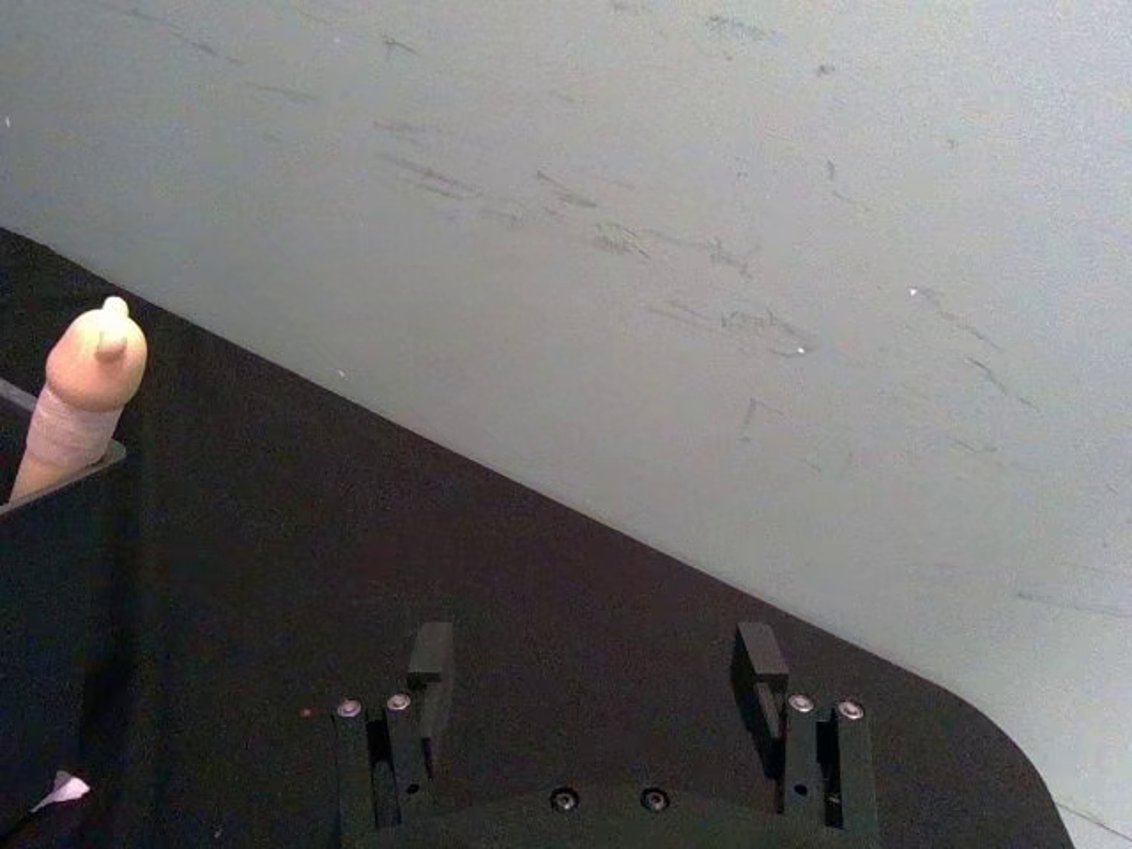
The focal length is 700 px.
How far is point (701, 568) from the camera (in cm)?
45.3
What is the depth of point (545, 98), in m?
0.37
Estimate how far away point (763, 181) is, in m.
0.36
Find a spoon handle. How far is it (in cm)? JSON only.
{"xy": [89, 379], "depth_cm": 14.2}
